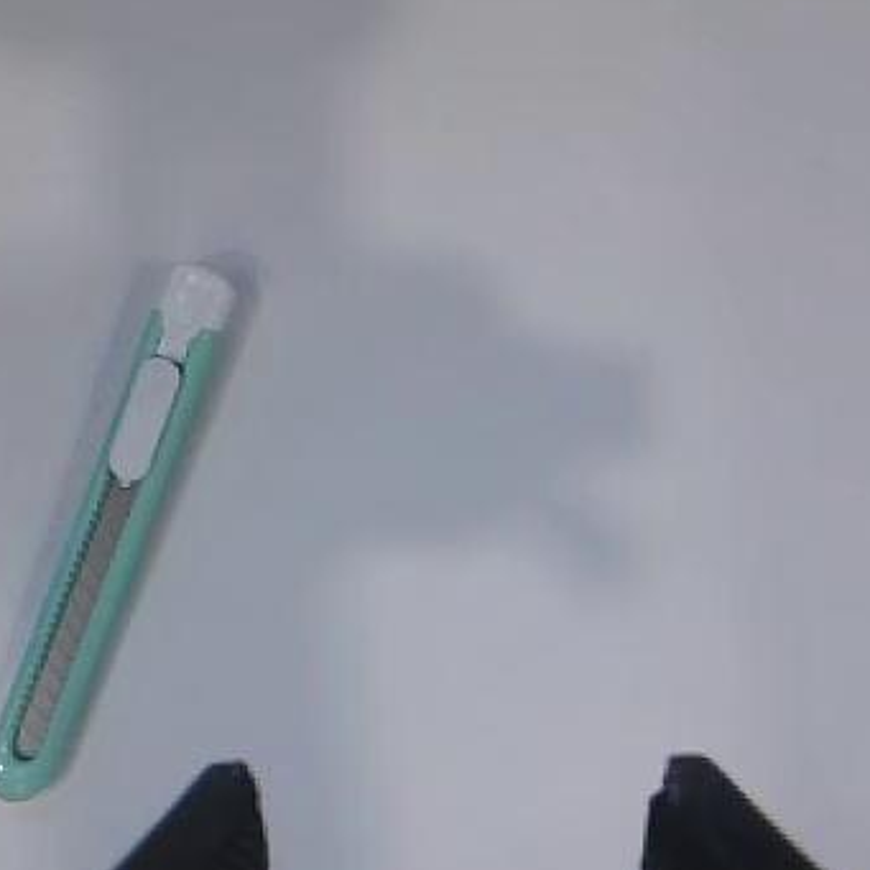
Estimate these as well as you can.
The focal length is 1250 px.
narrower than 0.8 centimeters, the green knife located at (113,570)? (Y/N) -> N
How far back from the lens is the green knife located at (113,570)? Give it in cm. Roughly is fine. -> Approx. 29 centimeters
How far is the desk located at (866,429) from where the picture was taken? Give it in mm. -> Approx. 292 millimeters
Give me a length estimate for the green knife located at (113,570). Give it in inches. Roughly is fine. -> Approx. 5 inches
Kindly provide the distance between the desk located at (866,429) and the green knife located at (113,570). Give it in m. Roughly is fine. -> Approx. 0.18 meters
